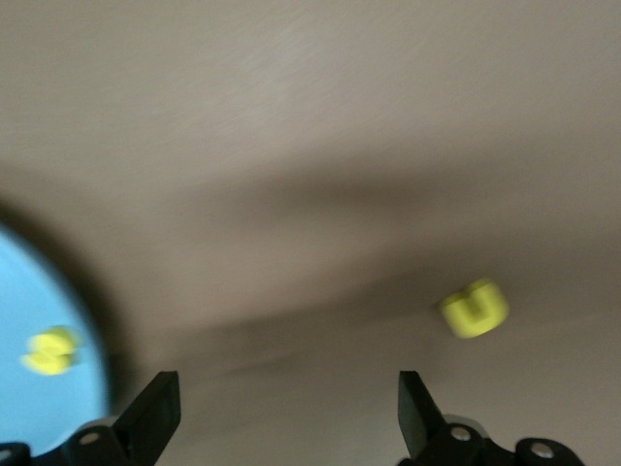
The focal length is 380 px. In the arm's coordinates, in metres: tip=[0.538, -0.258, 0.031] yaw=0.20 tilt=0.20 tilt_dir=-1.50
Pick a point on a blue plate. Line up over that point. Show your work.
Blue plate: pixel (44, 407)
Going straight down, the gripper lands at: (295, 334)
Error right in the picture ~ -0.140 m
Error up in the picture ~ -0.039 m
Picture right, in the arm's axes = (cos(yaw), sin(yaw)) = (cos(0.20), sin(0.20)) = (0.980, 0.199)
Picture up, in the arm's axes = (-sin(yaw), cos(yaw)) = (-0.199, 0.980)
Move = error right * picture right + error up * picture up = -0.140 * (0.980, 0.199) + (-0.039) * (-0.199, 0.980) = (-0.129, -0.066) m
New position = tip + move = (0.538, -0.258) + (-0.129, -0.066) = (0.409, -0.324) m
Distance to move = sqrt((-0.129)**2 + (-0.066)**2) = 0.145 m
Lined up before moving (within 0.02 m)? 0.145 >= 0.02, so no
